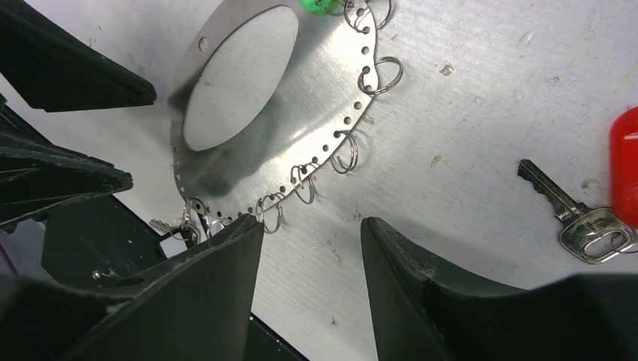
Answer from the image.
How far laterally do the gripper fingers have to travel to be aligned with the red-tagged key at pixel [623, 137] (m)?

right 0.124 m

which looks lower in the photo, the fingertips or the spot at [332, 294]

the spot at [332, 294]

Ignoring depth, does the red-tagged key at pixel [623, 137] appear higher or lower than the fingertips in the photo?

higher

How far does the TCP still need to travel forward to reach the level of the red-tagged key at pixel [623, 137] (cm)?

around 1.2 cm

